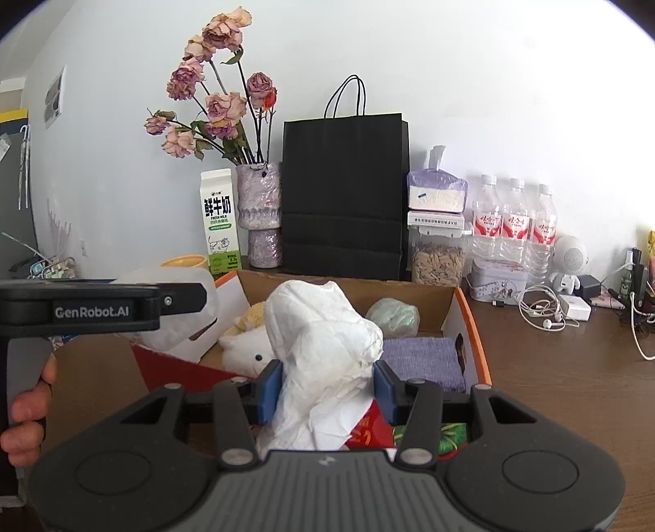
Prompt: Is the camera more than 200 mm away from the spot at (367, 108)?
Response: yep

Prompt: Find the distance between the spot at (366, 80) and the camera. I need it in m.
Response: ~0.539 m

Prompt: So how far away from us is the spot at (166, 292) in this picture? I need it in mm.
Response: ~139 mm

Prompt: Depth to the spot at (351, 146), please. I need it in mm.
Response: ~519 mm

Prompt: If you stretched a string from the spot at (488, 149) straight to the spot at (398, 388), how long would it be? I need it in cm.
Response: ~60.5 cm

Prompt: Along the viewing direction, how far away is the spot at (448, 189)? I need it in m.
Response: ~0.461 m

